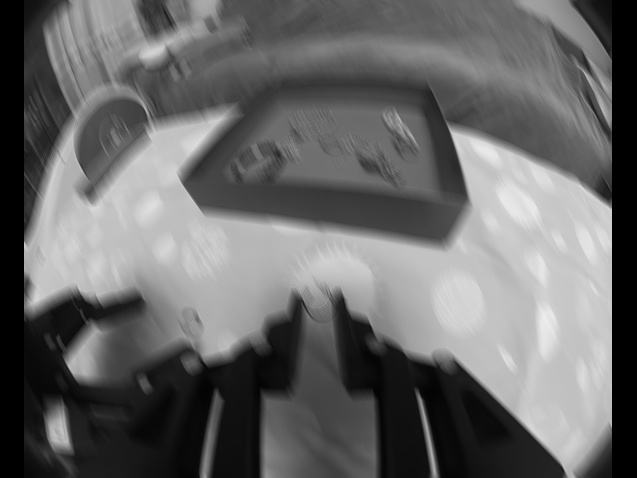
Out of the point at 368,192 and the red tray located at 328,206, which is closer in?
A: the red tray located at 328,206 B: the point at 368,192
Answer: B
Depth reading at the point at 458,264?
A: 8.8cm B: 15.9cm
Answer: B
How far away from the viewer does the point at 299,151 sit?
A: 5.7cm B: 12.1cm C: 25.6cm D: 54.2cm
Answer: C
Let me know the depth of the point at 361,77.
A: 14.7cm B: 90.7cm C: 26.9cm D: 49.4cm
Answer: C
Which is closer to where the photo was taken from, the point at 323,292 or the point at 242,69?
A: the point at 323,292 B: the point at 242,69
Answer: A
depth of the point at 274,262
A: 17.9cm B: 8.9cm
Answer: A
